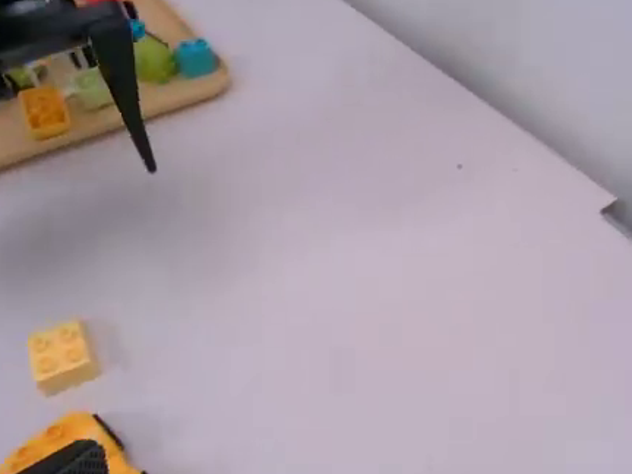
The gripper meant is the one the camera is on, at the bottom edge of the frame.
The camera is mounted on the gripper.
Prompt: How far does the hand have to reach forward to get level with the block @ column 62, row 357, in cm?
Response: 21.3

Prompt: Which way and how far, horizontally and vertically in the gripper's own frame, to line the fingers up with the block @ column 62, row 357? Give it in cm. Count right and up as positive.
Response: -19.4, -13.1

